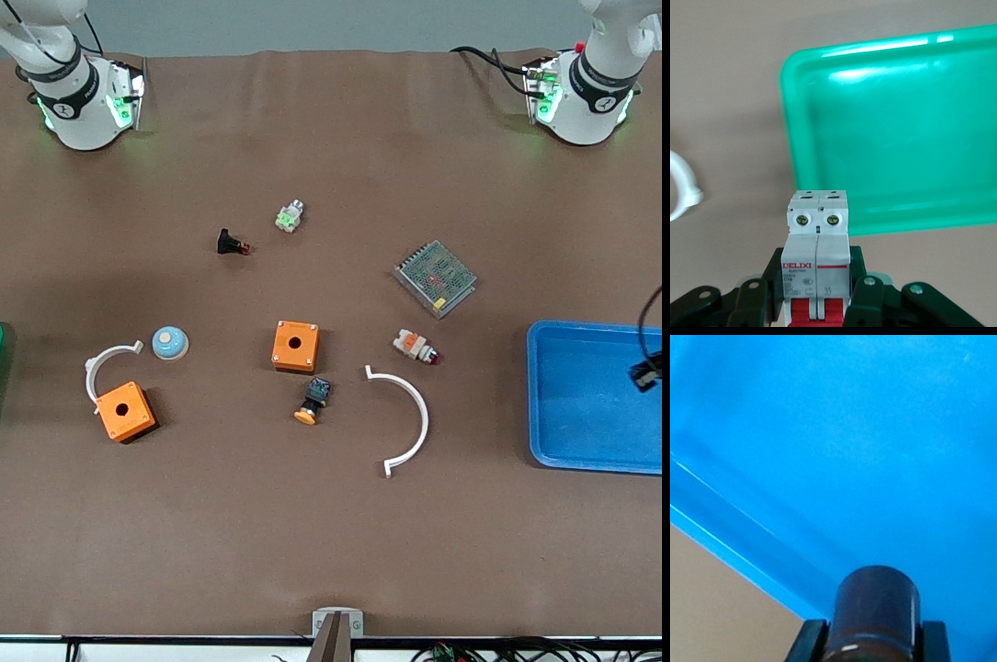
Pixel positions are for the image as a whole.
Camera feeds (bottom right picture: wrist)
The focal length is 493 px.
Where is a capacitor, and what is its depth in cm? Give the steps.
Pixel: (872, 647)
Endpoints: (824, 648), (917, 648)
Size in pixels = 917 - 824 = 93 px
True size ≈ 2.5 cm
Depth = focal length × true size / size in pixels = 493 × 2.5 / 93 = 13.3 cm
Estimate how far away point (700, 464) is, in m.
0.35
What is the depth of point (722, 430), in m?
0.34
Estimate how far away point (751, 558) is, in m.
0.34
